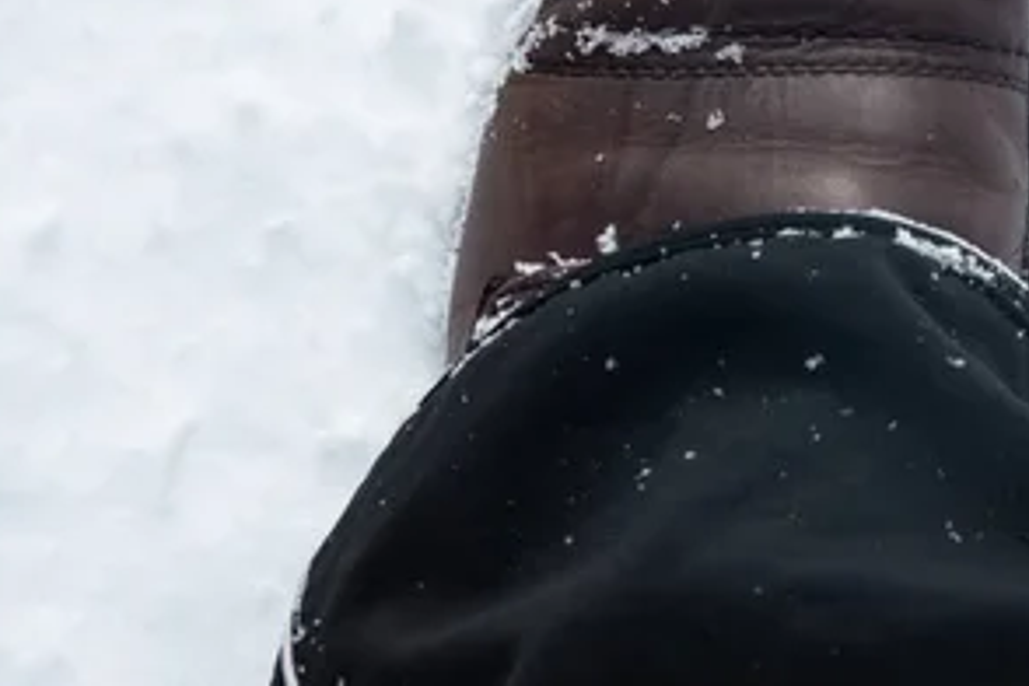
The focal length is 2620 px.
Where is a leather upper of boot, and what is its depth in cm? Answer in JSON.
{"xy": [764, 64], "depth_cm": 50.7}
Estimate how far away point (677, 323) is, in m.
0.43
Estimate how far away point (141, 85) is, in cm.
54.1
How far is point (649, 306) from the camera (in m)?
0.43
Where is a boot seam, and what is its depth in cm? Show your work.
Pixel: (778, 71)
Edge pixels: (523, 71), (1027, 85)
Apparent span = √((1027 − 523)² + (85 − 71)²) = 504 px
Physical span ≈ 9.8 cm
Depth = focal length × physical span / apparent span = 2620 × 9.8 / 504 = 50.9 cm
